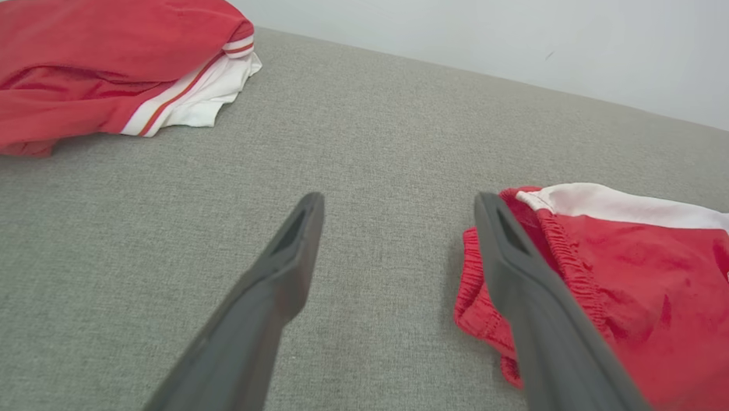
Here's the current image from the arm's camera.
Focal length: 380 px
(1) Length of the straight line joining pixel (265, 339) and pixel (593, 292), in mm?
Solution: 173 millimeters
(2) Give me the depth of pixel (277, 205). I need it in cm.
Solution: 24.6 centimeters
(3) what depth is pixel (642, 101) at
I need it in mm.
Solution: 663 millimeters
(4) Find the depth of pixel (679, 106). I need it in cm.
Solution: 66.9 centimeters
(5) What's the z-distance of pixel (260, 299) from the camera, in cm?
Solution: 7.6 centimeters
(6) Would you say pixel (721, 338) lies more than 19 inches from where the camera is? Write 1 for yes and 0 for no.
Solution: 0
